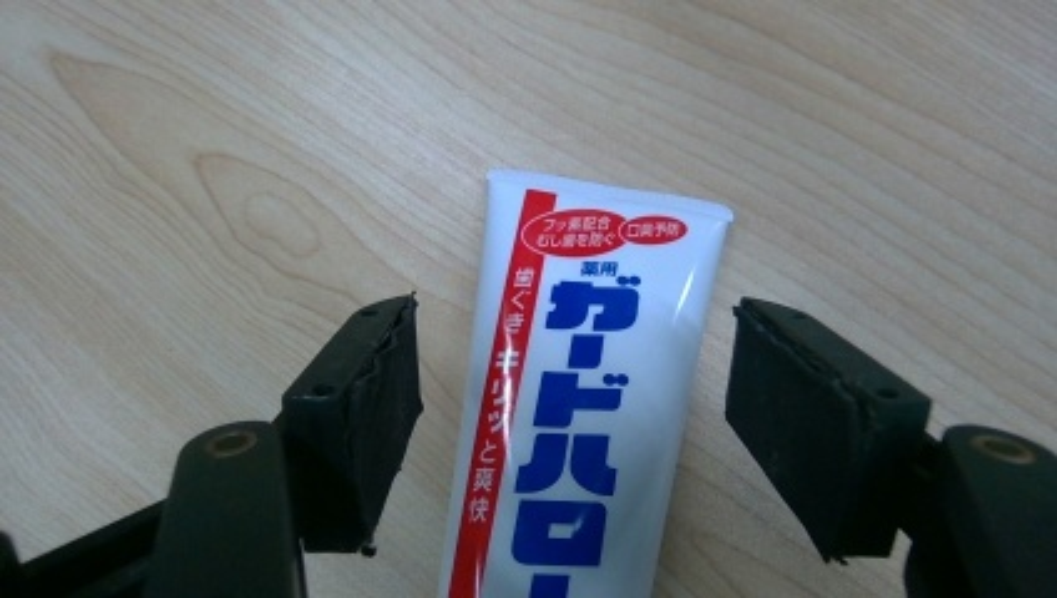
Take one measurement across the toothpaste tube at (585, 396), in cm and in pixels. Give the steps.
True span ≈ 4.8 cm
Opposite edges: (469, 382), (685, 408)
Span in the image = √((685 - 469)² + (408 - 382)²) = 218 px
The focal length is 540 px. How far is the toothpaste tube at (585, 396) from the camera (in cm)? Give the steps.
Distance from the camera = focal length · true span / span in the image = 540 · 4.8 / 218 = 11.9 cm
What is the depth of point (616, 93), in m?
0.147
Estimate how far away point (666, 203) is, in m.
0.134
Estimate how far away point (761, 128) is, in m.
0.144
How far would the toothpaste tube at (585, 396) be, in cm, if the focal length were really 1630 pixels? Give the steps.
Distance from the camera = focal length · true span / span in the image = 1630 · 4.8 / 218 = 35.9 cm
